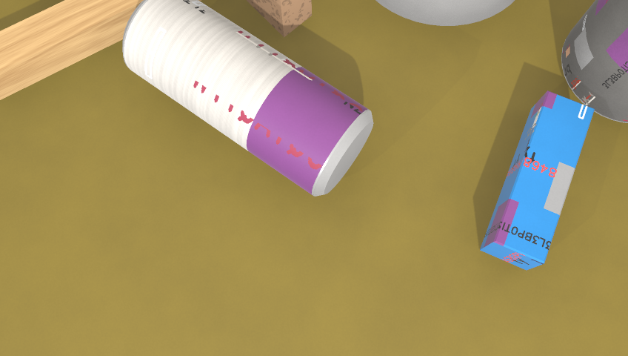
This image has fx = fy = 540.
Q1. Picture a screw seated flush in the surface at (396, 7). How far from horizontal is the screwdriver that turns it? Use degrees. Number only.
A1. 4

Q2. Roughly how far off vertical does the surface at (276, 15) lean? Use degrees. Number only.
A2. 0

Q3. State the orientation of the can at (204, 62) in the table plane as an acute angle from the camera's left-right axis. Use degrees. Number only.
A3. 36

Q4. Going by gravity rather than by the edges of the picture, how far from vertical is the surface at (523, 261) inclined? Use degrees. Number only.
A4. 0

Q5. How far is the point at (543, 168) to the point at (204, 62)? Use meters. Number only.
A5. 0.18

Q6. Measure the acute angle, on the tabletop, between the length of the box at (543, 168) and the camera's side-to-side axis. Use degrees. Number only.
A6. 66

